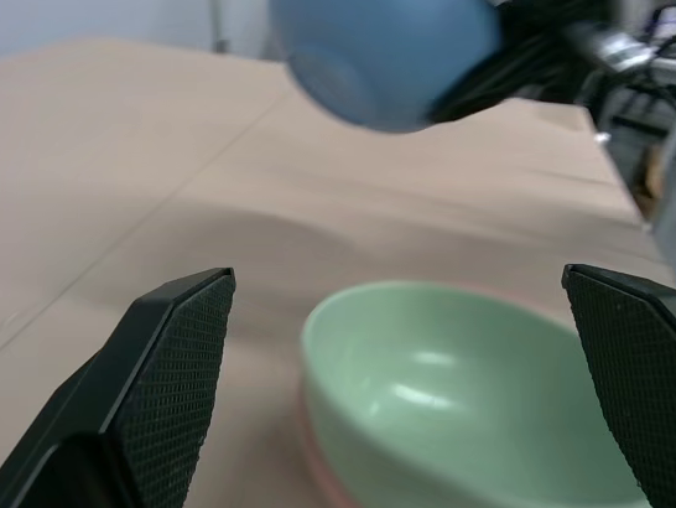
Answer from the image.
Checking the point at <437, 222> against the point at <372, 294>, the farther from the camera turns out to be the point at <437, 222>.
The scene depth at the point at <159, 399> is 6.7 centimeters.
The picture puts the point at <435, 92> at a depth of 23.6 centimeters.
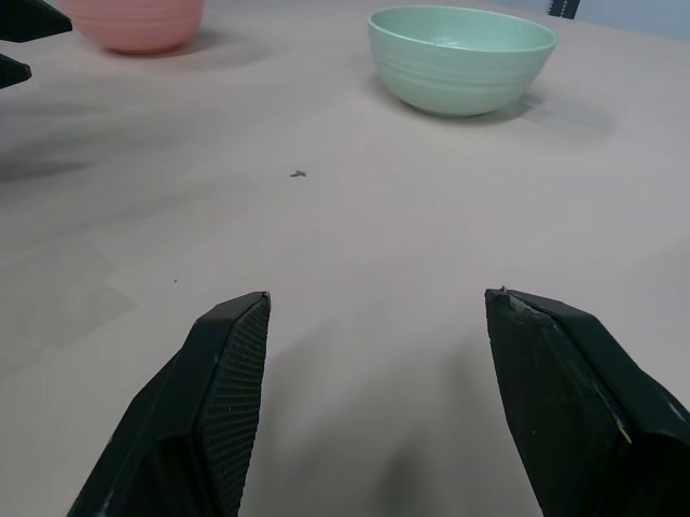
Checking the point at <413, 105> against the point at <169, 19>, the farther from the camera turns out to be the point at <169, 19>.
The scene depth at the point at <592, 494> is 6.1 centimeters.
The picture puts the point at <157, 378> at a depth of 6.7 centimeters.
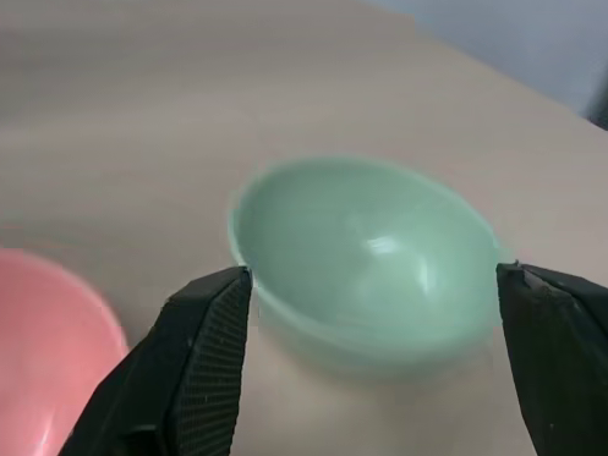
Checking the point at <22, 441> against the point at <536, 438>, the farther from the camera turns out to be the point at <22, 441>.
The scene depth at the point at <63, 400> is 18.9 centimeters.
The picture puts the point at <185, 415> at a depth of 6.2 centimeters.
